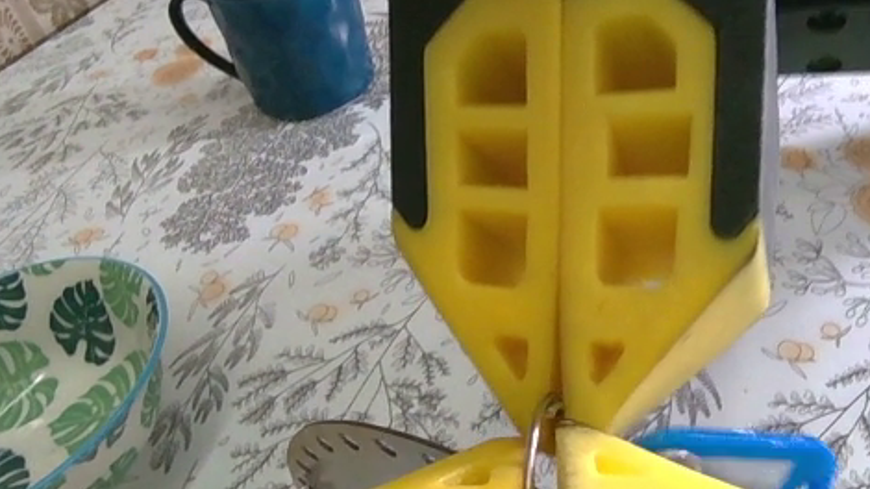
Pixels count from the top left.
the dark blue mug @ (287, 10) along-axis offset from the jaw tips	0.350 m
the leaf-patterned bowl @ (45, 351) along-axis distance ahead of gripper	0.168 m
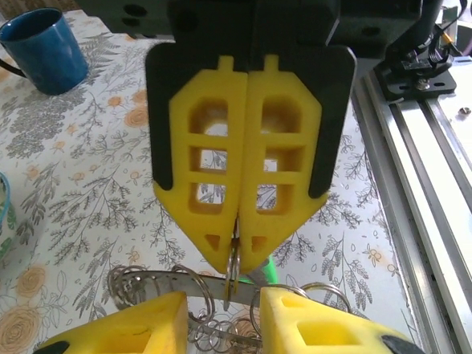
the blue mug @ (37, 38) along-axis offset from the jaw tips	0.359 m
